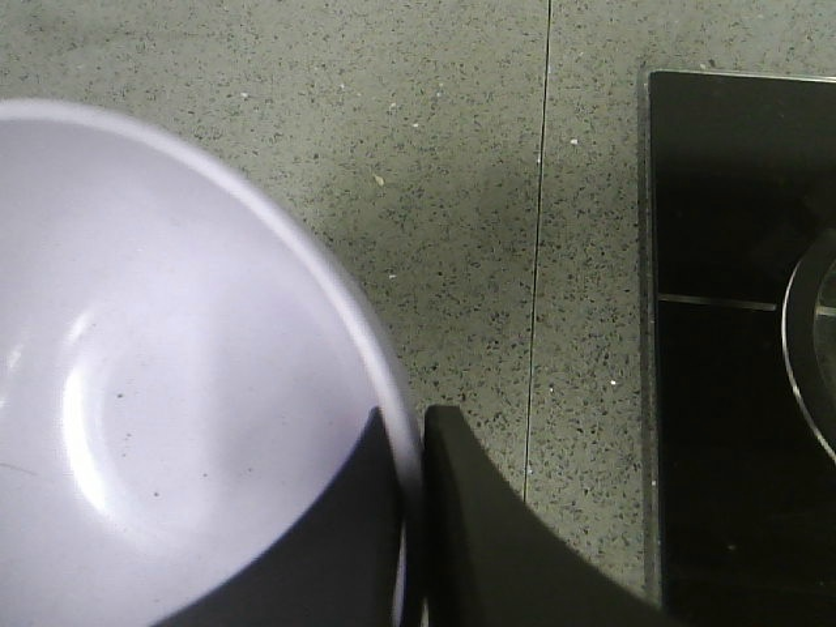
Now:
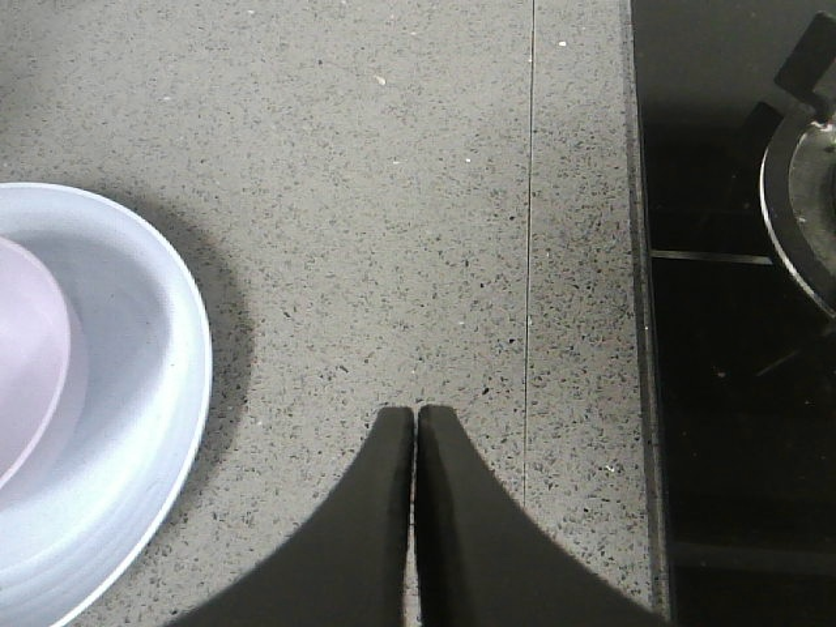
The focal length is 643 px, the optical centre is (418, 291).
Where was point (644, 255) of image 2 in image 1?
[653, 399]
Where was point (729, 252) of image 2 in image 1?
[745, 400]
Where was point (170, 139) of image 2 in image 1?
hidden
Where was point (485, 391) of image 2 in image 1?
hidden
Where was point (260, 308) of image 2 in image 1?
hidden
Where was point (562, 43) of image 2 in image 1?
[573, 141]
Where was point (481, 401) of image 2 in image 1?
hidden
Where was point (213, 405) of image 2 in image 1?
hidden
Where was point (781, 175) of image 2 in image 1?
[805, 311]
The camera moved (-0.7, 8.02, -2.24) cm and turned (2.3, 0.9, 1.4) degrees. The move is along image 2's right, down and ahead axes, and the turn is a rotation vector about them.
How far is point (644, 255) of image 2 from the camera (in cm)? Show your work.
Match in image 1: (653, 399)
Lens distortion: small
Without the rotation = (653, 399) rotated by (-2.3, -0.9, -1.4) degrees = (646, 419)
Shift in y = 419 − 255 = 164 px
Pixels from centre = 419 − 291 = 128 px
Depth = (focal length × move down − pixels from centre × move ahead) ÷ shift = (643 × 8.02 − 128 × (-2.24)) ÷ 164 = (5156.86 − (-286.72)) ÷ 164 = 5443.58 ÷ 164 = 33.2 cm
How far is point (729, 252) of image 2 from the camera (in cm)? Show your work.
Match in image 1: (745, 400)
Lens distortion: small
Without the rotation = (745, 400) rotated by (-2.3, -0.9, -1.4) degrees = (738, 418)
Shift in y = 418 − 252 = 166 px
Pixels from centre = 418 − 291 = 127 px
Depth = (focal length × move down − pixels from centre × move ahead) ÷ shift = (643 × 8.02 − 127 × (-2.24)) ÷ 166 = (5156.86 − (-284.48)) ÷ 166 = 5441.34 ÷ 166 = 32.8 cm
